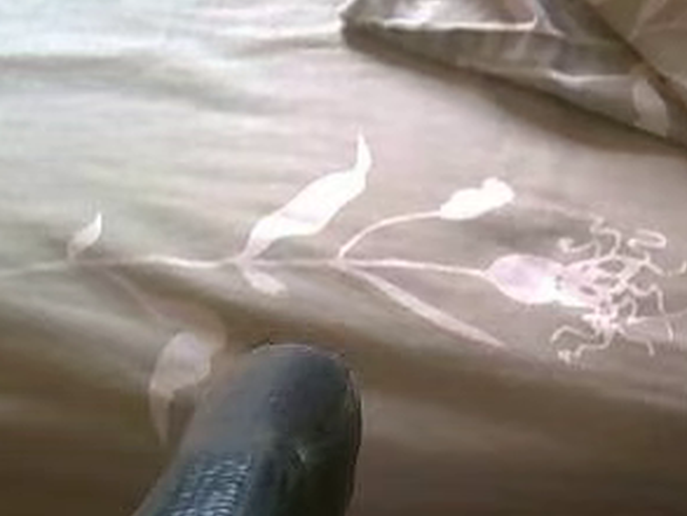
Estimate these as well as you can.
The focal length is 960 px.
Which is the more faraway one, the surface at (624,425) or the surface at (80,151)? The surface at (80,151).
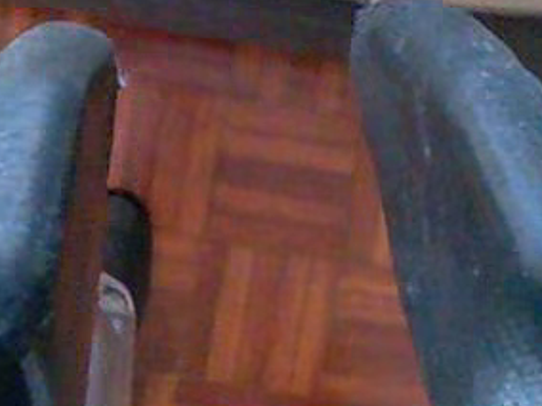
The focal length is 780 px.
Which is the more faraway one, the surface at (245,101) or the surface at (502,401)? The surface at (245,101).
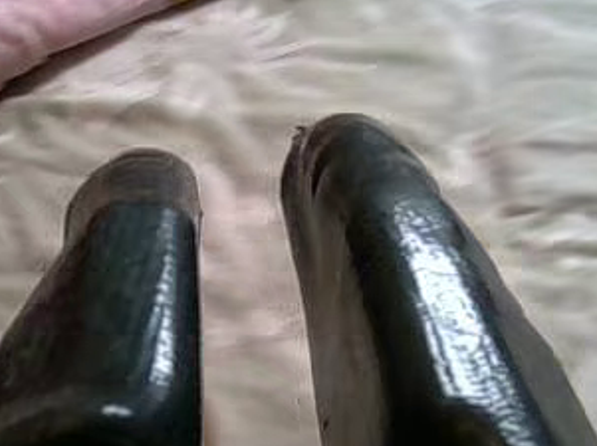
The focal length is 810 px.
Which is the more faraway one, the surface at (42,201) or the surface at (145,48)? The surface at (145,48).
